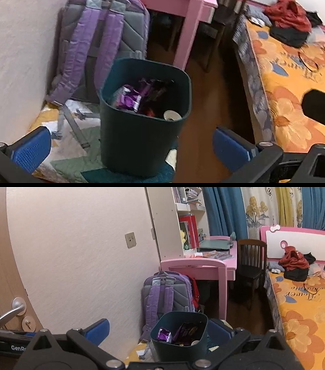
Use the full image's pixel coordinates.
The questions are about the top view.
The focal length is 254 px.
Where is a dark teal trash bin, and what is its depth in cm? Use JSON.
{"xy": [145, 117], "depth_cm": 54.3}
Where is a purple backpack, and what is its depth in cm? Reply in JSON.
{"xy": [97, 38], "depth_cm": 83.7}
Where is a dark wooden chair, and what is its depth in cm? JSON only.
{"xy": [228, 4], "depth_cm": 193.3}
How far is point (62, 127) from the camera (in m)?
0.827
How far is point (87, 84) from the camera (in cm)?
90.7
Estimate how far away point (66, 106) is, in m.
0.907
